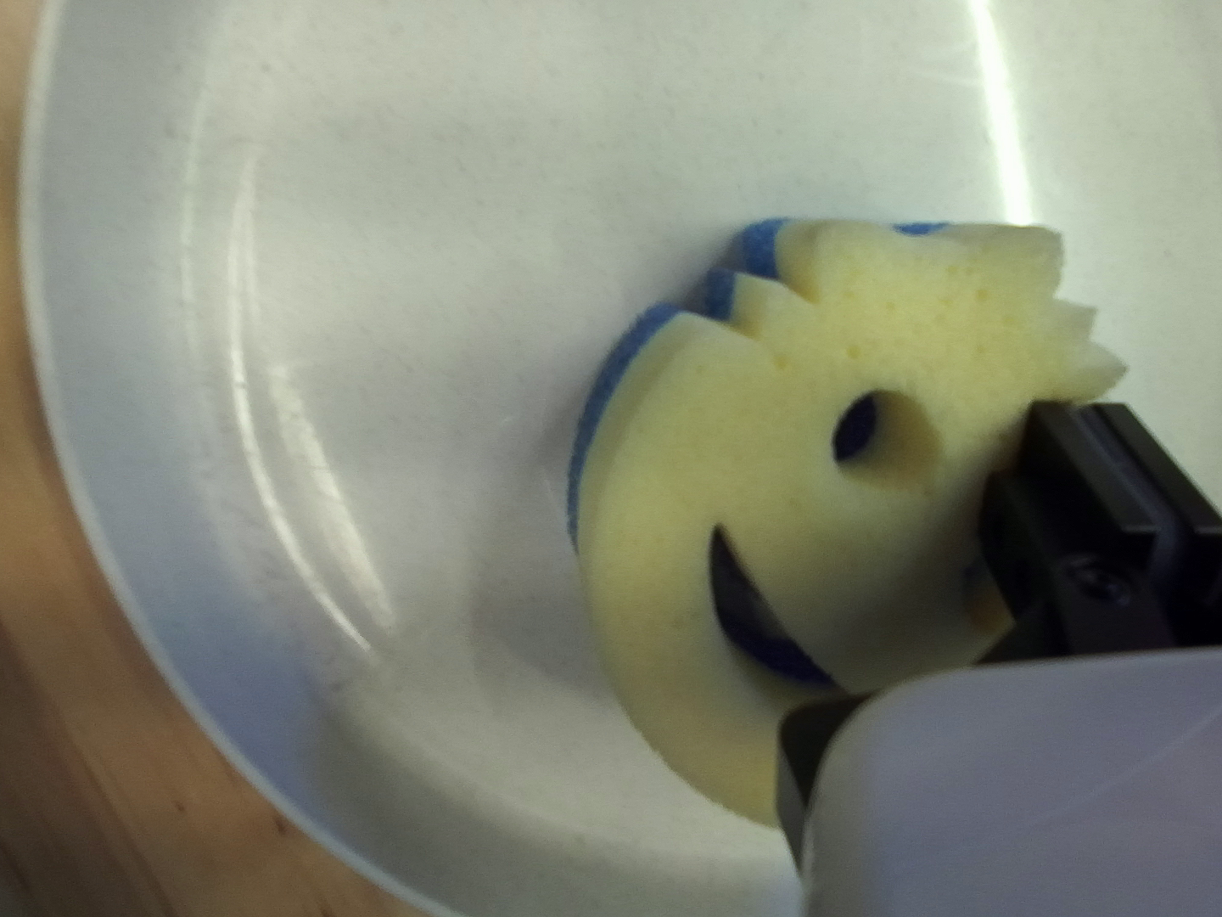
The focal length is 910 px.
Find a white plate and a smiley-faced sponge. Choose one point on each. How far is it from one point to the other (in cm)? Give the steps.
White plate: at (406, 341), depth ≈ 15.7 cm
Smiley-faced sponge: at (694, 458), depth ≈ 13.8 cm
Offset in the image plane ≈ 5.5 cm
Depth offset = 15.7 − 13.8 = 1.9 cm
Straight-line distance = √(offset in the image plane² + depth offset²) = √(5.5² + 1.9²) = 5.8 cm
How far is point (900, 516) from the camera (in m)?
0.15
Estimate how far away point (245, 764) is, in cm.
15.0
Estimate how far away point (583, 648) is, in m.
0.18
